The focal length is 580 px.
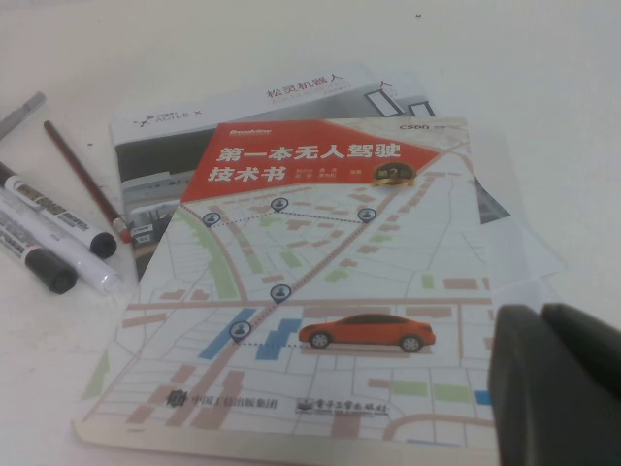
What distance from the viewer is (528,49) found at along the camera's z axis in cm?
51.3

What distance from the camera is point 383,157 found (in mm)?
376

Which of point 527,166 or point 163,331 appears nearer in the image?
point 163,331

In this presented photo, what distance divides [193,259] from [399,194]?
4.94 inches

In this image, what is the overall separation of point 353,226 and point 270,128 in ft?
0.420

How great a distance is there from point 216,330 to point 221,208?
9.8cm

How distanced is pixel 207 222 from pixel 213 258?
0.034m

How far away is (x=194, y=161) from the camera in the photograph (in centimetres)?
42.8

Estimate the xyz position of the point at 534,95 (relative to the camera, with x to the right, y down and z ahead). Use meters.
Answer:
(0.176, -0.110, 0.451)

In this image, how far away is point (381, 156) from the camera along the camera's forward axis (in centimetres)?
37.7

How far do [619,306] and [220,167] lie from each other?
0.809ft

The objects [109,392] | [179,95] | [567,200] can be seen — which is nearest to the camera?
[109,392]

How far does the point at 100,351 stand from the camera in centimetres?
30.4

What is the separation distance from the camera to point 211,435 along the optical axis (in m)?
0.243

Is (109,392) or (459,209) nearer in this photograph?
(109,392)

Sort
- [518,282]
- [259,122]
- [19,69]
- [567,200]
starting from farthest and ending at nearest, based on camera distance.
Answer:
[19,69]
[259,122]
[567,200]
[518,282]

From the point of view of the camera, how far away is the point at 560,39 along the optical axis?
1.706 feet

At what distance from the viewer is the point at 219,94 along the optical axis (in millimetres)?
510

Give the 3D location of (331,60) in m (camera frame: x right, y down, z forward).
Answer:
(0.026, -0.164, 0.539)

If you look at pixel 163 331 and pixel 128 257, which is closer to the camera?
pixel 163 331

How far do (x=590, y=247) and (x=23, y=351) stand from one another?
307mm

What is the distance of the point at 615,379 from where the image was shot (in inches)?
3.46

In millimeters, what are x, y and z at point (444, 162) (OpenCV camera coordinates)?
(89, -48, 366)
